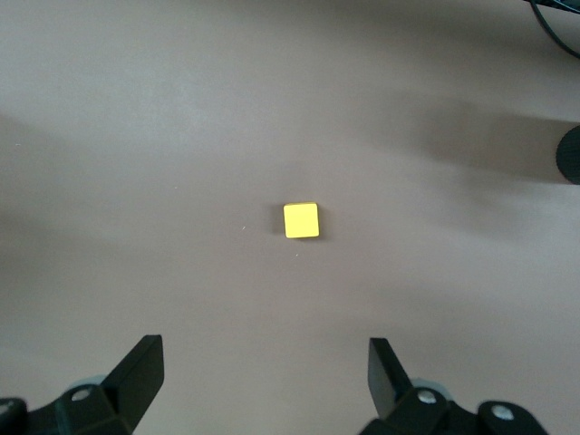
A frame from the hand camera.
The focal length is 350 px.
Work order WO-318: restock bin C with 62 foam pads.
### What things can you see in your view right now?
I can see a yellow cube, two black gripper fingers, a dark rounded object at the right edge and a black cable in the top right corner.

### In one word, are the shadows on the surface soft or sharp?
Soft

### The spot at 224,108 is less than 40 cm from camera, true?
no

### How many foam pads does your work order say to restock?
62 foam pads

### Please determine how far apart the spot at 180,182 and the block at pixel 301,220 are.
21.3 cm

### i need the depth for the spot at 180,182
57.7 cm

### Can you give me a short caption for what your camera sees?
A single yellow cube sits on a plain grey surface in front of a black gripper.

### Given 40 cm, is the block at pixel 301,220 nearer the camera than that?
no

